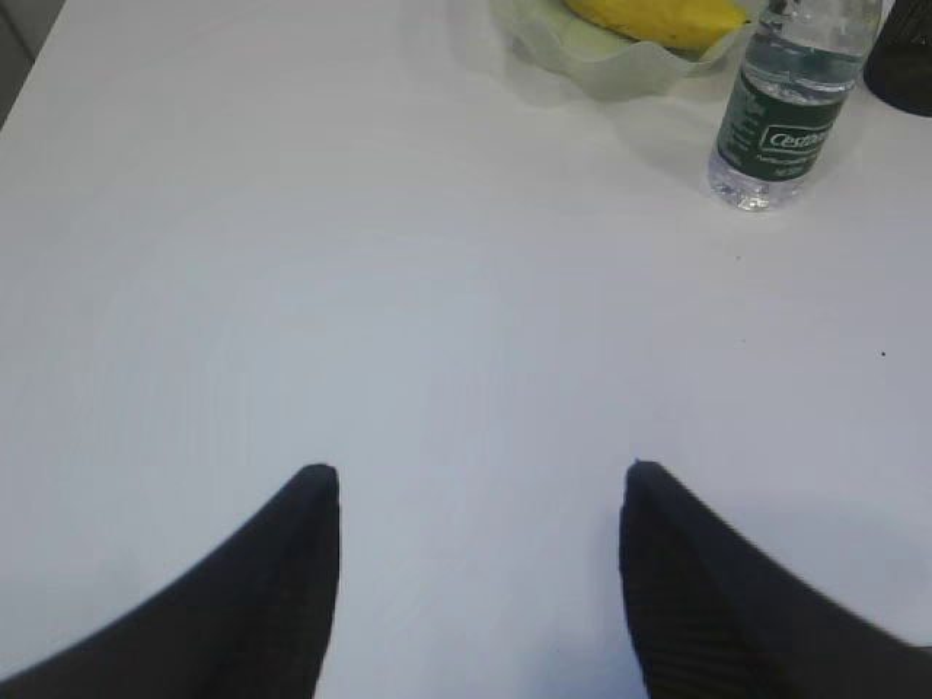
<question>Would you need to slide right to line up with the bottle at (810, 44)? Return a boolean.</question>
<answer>True</answer>
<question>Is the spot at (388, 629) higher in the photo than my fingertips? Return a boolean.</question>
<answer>False</answer>
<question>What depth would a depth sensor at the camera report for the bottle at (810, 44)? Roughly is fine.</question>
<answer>0.37 m</answer>
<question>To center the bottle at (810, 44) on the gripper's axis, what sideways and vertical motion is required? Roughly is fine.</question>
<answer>0.17 m to the right and 0.07 m up</answer>
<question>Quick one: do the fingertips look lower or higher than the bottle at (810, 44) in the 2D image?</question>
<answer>Lower</answer>
